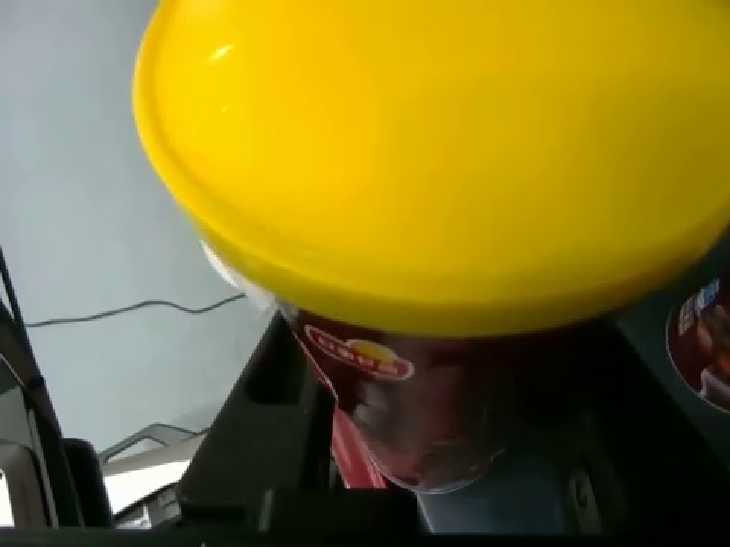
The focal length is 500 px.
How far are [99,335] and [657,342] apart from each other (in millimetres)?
1316

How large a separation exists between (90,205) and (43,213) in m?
0.139

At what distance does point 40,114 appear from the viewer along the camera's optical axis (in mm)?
1627

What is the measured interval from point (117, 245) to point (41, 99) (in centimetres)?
67.1

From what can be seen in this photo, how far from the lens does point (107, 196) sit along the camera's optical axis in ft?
4.777

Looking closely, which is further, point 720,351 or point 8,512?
point 8,512

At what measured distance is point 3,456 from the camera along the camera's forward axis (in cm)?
36.9

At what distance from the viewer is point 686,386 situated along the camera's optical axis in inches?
9.06

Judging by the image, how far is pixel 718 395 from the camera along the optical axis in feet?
0.704

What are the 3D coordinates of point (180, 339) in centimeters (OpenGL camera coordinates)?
(-45.6, -16.5, -124.9)

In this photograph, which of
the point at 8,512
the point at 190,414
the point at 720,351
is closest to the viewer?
the point at 720,351

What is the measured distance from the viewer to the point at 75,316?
1.302 meters

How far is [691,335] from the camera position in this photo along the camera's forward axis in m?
0.218

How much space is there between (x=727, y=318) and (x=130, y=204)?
1.499 metres

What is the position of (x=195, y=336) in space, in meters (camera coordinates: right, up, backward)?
(-0.418, -0.158, -1.248)

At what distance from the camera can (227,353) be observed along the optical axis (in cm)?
122.1

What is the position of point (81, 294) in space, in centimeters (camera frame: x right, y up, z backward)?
(-73.9, -5.5, -133.2)

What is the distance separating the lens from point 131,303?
1303 mm

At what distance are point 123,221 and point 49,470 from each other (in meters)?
1.163

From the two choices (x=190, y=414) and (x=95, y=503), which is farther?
(x=190, y=414)

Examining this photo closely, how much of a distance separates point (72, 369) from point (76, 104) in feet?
2.905

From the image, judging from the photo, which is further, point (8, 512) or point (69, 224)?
point (69, 224)

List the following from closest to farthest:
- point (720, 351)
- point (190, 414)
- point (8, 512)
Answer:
point (720, 351) → point (8, 512) → point (190, 414)
